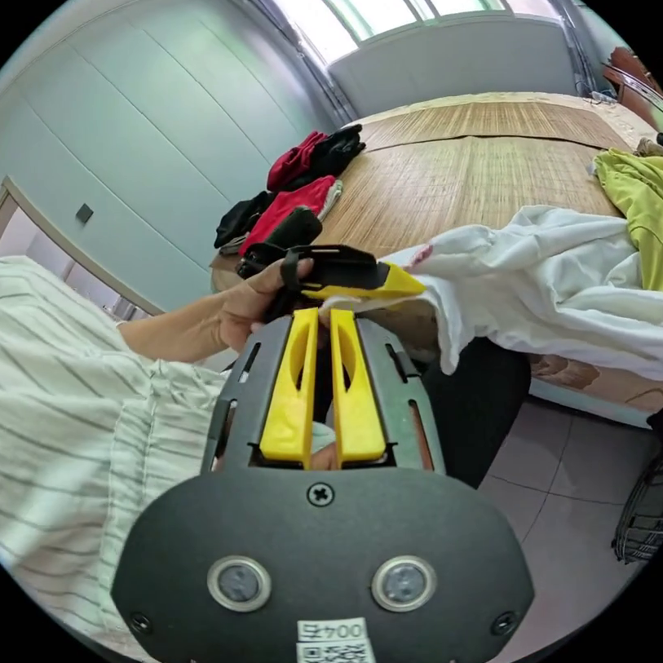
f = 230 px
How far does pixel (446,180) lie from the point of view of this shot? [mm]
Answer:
594 mm
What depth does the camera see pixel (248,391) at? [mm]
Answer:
76 mm
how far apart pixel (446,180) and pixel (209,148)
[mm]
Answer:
2068 mm
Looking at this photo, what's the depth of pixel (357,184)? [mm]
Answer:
851 mm
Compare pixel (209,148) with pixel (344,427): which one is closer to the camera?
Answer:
Pixel (344,427)
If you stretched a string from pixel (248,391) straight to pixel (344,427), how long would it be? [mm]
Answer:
36 mm
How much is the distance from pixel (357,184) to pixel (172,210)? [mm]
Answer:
1589 mm
